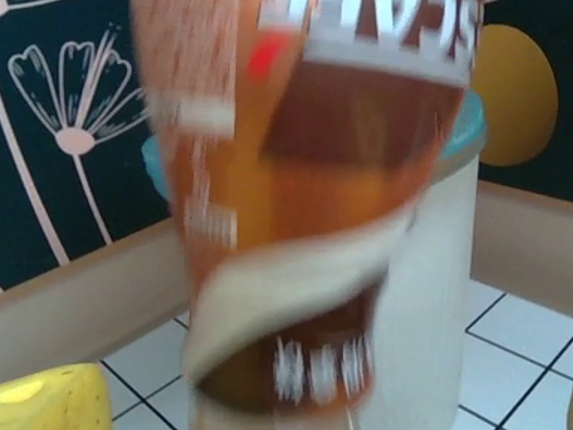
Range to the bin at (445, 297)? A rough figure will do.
45 cm

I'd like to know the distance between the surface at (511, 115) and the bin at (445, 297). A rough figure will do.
35 cm

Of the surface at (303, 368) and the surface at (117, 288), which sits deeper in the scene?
the surface at (117, 288)

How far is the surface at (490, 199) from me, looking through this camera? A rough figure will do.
77 cm

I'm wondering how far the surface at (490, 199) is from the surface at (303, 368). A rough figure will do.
71 cm

